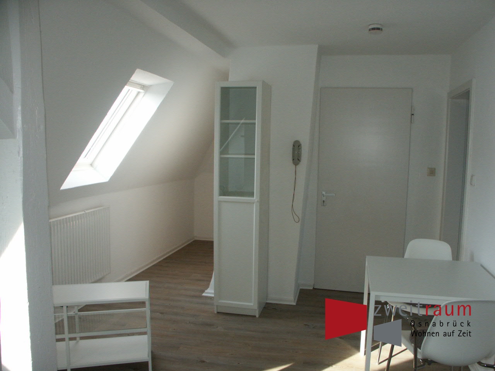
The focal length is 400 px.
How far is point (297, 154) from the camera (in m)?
3.557
